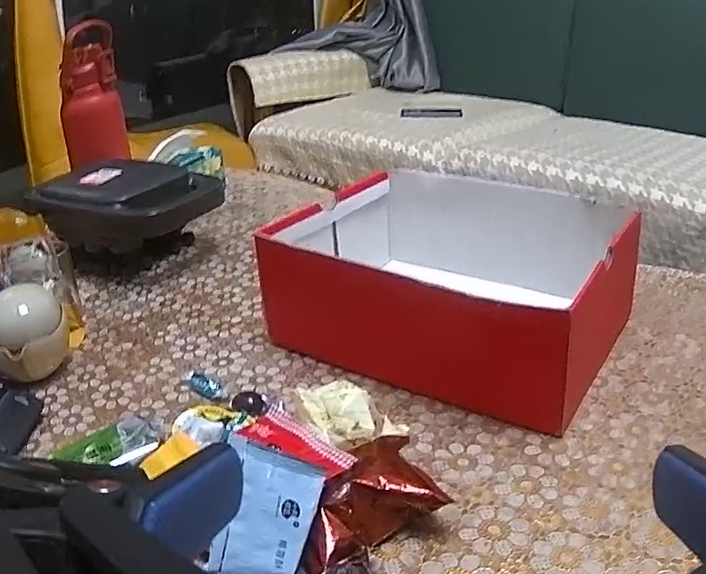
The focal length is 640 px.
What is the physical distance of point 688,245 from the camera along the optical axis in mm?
1037

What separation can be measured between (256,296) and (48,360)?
0.758 ft

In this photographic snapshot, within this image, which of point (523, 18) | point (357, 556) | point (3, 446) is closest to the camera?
point (357, 556)

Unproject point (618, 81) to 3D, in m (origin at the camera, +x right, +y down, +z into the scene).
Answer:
(0.710, -0.569, 1.598)

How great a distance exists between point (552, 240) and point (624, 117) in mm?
1220

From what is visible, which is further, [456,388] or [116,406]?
[116,406]

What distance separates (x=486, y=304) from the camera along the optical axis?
0.416 metres

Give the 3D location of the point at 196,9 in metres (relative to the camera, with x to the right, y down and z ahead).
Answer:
(-0.584, -0.975, 2.111)

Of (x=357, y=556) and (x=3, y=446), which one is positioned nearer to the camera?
(x=357, y=556)

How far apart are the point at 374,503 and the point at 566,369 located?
156 millimetres

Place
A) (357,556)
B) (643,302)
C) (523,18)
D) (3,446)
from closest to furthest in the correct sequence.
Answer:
(357,556), (3,446), (643,302), (523,18)

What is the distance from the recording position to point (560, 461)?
0.415 meters

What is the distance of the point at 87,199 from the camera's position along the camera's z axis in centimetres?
71.2

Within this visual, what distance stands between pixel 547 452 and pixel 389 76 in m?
1.765

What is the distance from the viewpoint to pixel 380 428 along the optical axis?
44.6cm

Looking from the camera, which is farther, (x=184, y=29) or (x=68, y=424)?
(x=184, y=29)

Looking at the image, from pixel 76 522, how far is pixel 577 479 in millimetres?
382

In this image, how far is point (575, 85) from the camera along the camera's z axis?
1.683 meters

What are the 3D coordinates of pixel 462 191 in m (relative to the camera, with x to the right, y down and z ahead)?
(0.109, -0.097, 0.640)

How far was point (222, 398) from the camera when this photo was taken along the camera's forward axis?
520 mm

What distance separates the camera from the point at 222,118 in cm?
211.2

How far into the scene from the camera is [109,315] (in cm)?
67.1

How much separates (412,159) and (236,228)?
0.657 m
